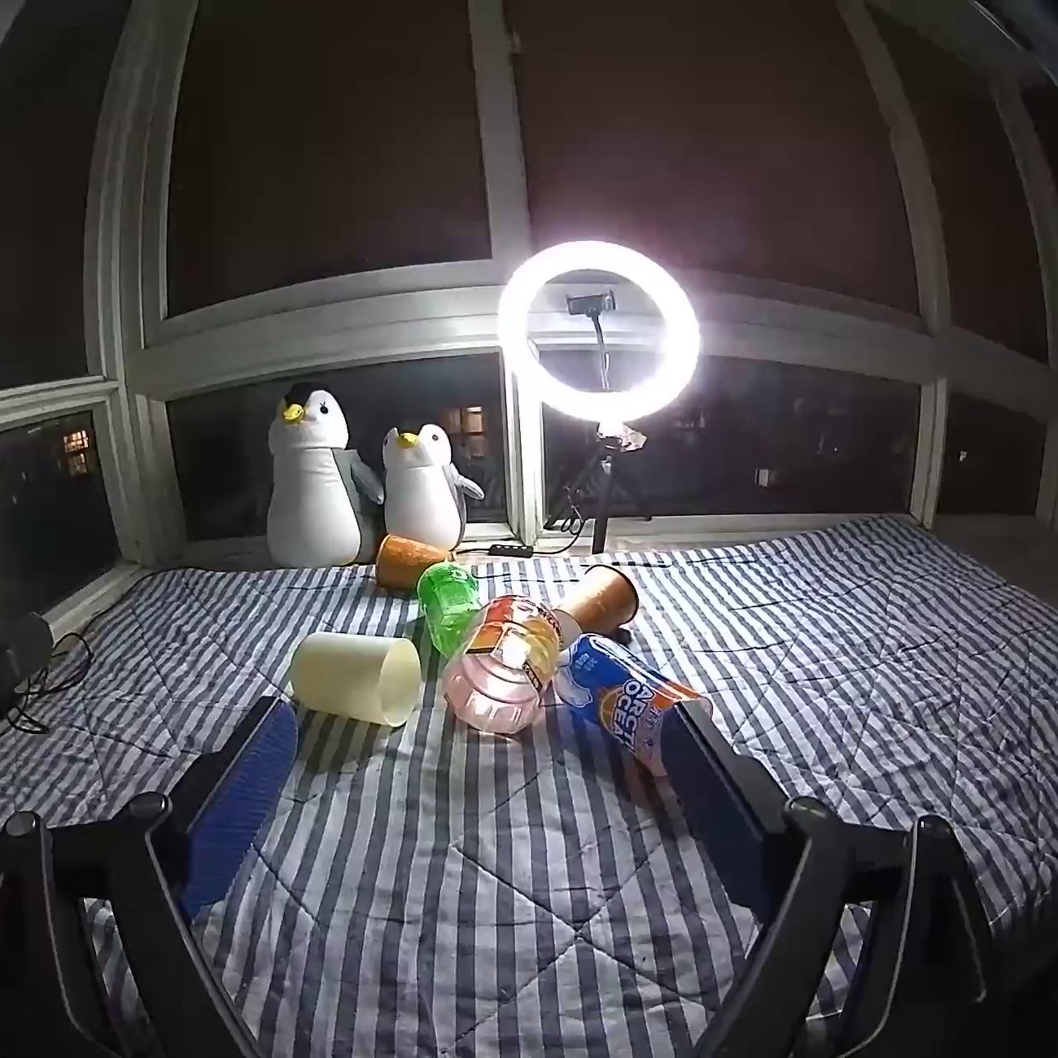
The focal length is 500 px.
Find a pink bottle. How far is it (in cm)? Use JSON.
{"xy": [498, 674], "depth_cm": 36.6}
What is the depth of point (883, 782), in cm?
26.4
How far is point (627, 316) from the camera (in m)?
0.656
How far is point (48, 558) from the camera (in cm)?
62.2
